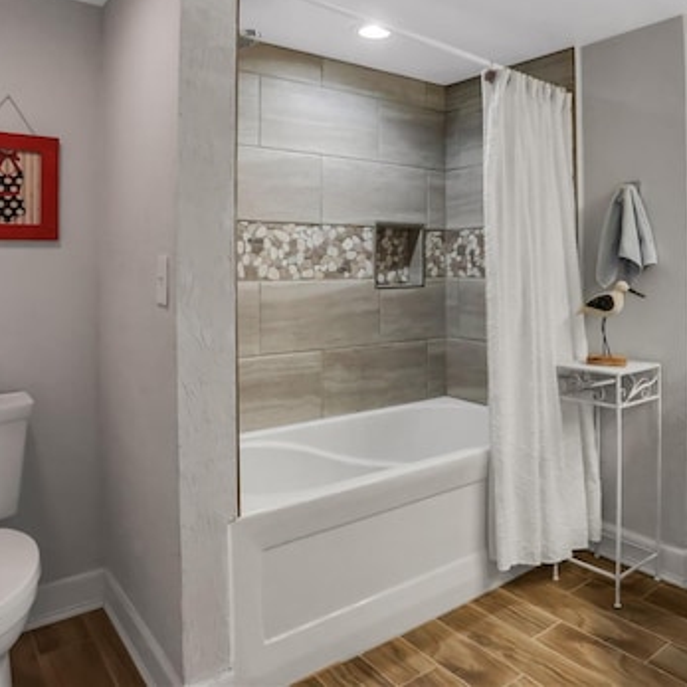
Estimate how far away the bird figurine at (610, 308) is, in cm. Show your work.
Edge pixels: (621, 280), (594, 363)
Actual size ≈ 36.4 cm
Size in pixels = √((621 - 594)² + (363 - 280)²) = 87 px
Focal length ≈ 610 px
Distance = focal length × actual size / size in pixels = 610 × 36.4 / 87 = 255.2 cm
